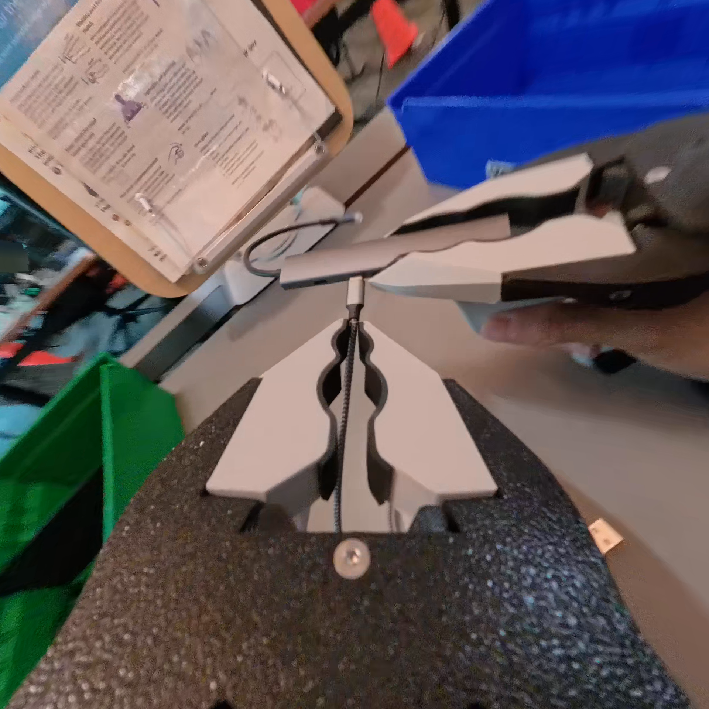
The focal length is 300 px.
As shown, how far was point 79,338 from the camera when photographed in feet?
10.04

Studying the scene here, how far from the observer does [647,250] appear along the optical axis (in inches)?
3.87

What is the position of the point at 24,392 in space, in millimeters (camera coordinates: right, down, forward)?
(-2021, 234, 1822)

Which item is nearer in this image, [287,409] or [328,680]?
[328,680]

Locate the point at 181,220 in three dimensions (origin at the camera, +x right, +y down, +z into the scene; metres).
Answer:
(-0.198, -0.154, 0.341)

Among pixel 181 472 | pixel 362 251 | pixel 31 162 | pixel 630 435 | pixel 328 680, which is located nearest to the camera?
pixel 328 680

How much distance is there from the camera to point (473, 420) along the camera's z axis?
0.08m

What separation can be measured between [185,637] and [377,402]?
74 millimetres

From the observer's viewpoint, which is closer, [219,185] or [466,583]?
[466,583]

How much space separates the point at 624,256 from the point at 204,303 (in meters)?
0.57

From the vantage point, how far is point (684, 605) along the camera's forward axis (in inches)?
5.54

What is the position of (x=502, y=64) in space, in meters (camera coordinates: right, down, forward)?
(0.179, -0.352, 0.360)

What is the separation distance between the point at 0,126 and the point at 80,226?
0.329 feet

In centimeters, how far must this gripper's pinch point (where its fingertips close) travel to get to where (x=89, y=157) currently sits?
37.4

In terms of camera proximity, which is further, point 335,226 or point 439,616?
point 335,226

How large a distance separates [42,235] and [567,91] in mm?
3129

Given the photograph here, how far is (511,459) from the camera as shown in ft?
0.23

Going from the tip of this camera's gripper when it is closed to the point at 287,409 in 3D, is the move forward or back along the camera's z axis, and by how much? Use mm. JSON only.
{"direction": "back", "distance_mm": 68}

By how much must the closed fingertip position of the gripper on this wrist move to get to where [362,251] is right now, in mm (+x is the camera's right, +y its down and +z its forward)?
(4, -40, 5)

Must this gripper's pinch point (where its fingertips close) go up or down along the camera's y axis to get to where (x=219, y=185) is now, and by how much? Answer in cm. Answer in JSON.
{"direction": "up", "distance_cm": 18.0}

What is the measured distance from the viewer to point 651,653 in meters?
0.04

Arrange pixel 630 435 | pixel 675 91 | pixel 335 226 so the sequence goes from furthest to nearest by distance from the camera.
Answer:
pixel 335 226
pixel 675 91
pixel 630 435

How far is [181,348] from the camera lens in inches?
19.46

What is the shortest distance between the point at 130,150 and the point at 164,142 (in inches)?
1.43

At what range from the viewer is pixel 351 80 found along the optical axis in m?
2.97

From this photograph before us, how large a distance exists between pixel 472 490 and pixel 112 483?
27.8 centimetres

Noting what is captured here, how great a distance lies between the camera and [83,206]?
1.057 feet
